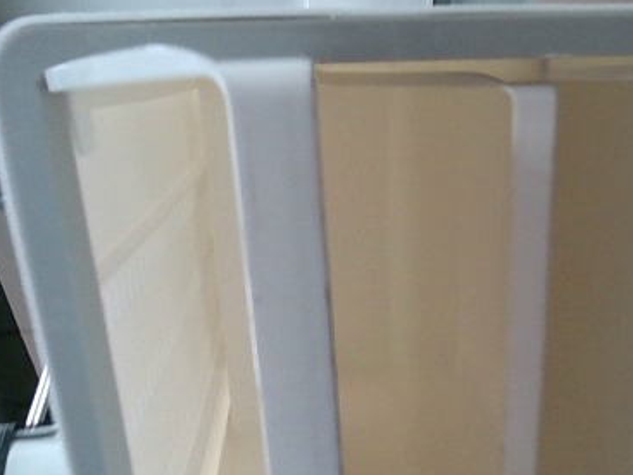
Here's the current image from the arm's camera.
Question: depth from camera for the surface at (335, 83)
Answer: about 17.4 cm

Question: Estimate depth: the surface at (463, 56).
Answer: about 16.8 cm

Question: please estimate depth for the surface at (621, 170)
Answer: about 23.3 cm

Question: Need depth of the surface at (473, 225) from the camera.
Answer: about 25.1 cm

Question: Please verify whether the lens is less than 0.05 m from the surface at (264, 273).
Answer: no

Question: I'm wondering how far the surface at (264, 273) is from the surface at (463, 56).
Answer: about 9.1 cm

